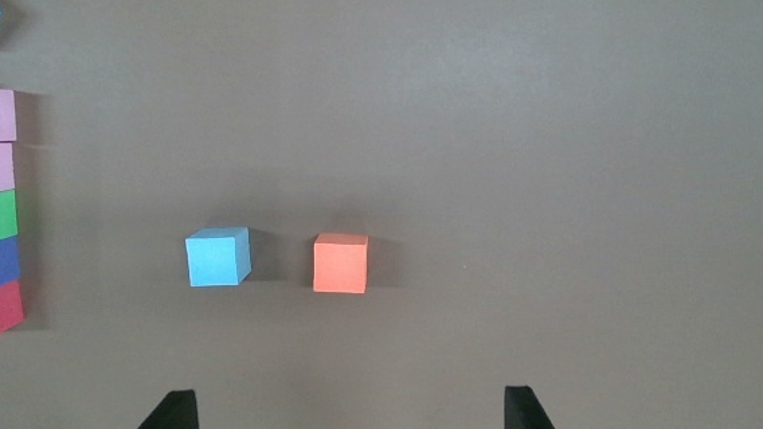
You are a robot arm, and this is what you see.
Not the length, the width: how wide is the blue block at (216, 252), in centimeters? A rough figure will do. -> 7 centimeters
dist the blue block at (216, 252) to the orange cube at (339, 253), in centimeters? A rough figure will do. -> 14 centimeters
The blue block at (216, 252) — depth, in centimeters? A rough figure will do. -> 62 centimeters
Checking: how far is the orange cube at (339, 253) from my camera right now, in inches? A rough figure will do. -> 24 inches
